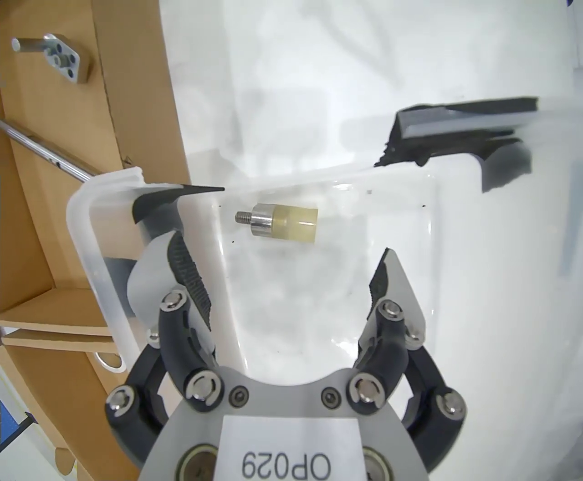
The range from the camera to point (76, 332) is 154 mm.
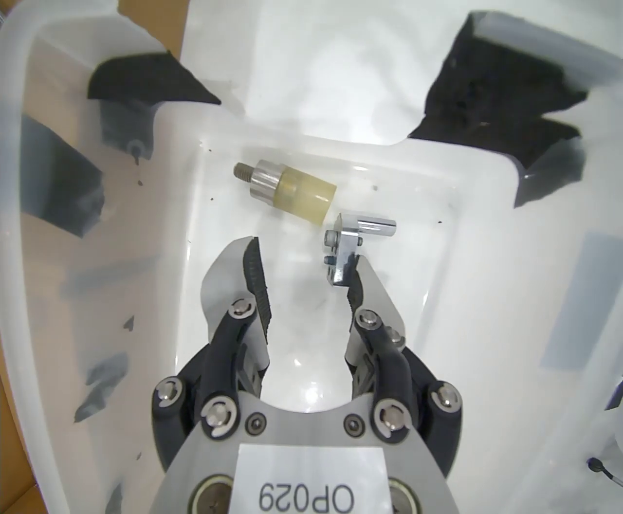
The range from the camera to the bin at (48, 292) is 84 mm.
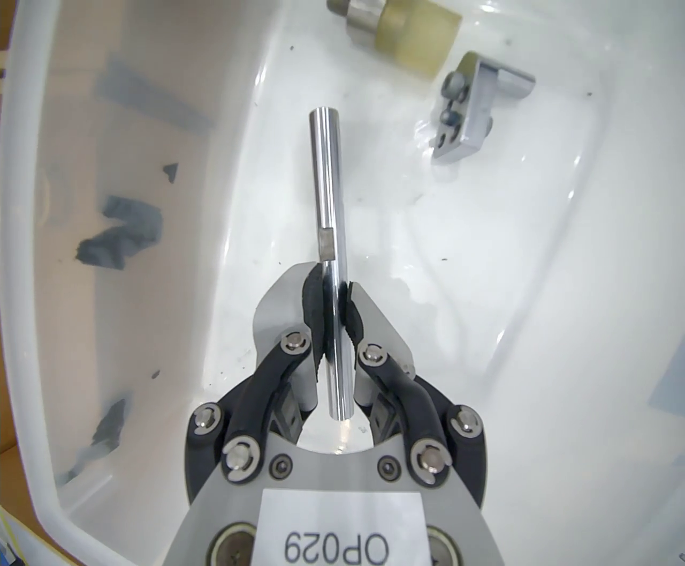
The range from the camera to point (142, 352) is 126 mm.
